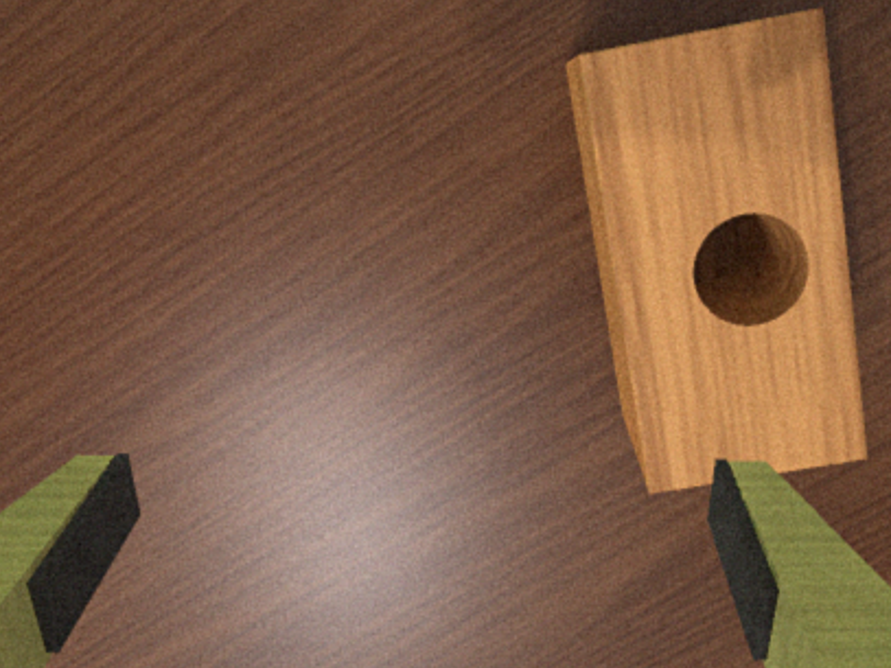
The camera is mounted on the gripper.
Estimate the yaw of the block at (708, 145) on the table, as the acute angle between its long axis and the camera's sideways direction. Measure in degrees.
~79°
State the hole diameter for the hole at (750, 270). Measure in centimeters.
~3 cm
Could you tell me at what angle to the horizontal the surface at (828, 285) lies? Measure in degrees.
~0°
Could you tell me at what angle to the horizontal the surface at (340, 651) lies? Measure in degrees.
~0°
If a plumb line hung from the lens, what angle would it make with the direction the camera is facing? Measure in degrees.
~16°
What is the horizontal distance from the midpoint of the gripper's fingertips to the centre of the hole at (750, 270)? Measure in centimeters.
~7 cm
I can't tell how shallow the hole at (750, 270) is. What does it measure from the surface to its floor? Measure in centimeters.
~5 cm
